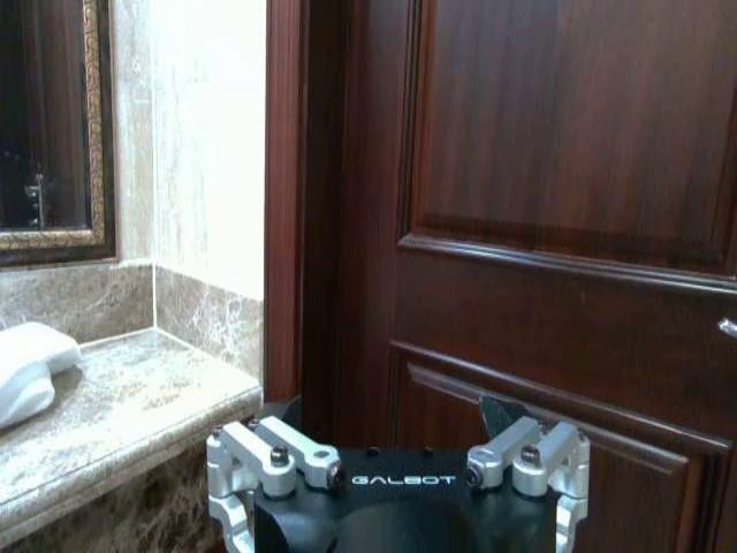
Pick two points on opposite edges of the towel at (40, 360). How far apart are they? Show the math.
Real span: about 12.5 cm
Opposite edges: (40, 323), (40, 411)
Span in pixels = 411 - 323 = 88 px
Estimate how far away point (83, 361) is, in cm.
68.1
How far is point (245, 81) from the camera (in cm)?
66.4
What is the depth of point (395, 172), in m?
0.620
